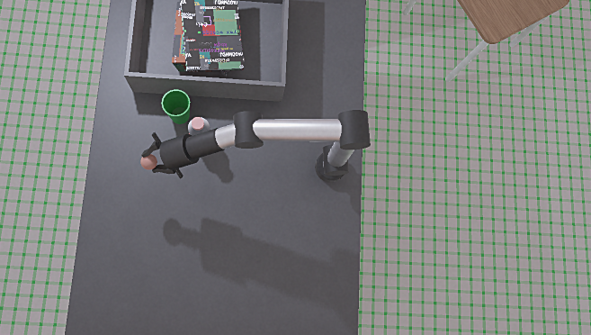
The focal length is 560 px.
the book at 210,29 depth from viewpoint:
1.44 meters
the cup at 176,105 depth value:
1.48 meters
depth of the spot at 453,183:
2.52 meters
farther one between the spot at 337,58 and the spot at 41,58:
The spot at 41,58
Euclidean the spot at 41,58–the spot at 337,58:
1.53 meters
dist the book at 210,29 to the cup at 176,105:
0.22 meters
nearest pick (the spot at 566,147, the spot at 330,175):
The spot at 330,175
